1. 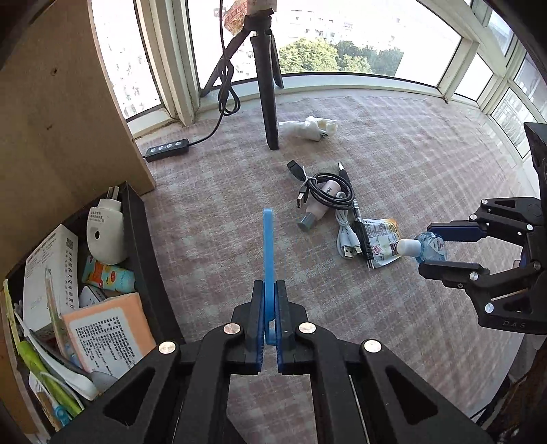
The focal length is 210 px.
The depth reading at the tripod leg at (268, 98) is 22 cm.
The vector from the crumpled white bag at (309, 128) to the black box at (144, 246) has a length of 26 cm.
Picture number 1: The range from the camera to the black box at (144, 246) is 19 cm.
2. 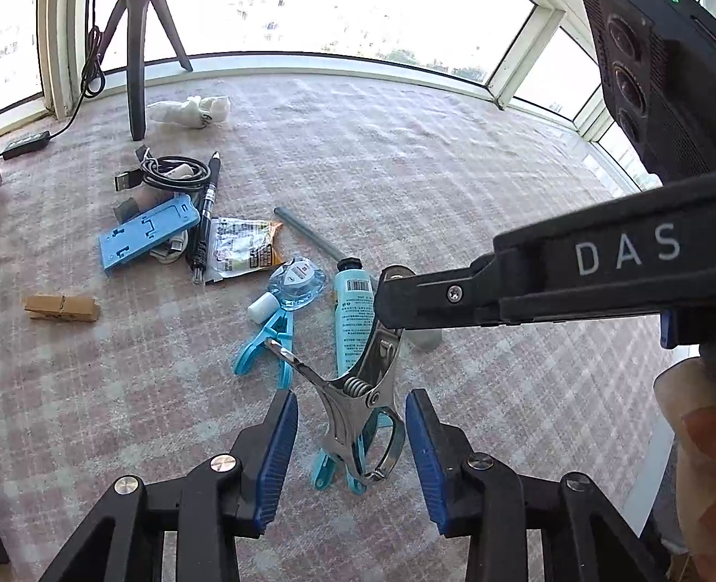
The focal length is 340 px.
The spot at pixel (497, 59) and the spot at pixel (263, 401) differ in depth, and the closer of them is the spot at pixel (263, 401).
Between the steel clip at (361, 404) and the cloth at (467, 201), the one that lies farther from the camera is the cloth.
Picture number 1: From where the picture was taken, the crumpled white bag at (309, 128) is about 27 cm away.
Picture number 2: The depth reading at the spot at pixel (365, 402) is 13 cm.
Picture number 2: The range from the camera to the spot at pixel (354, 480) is 16 cm.
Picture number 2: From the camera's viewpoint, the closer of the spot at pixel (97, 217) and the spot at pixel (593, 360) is the spot at pixel (97, 217).
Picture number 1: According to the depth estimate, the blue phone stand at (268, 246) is 12 cm from the camera.
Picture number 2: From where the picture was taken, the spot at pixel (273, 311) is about 21 cm away.
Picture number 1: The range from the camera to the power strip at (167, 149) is 26 cm.
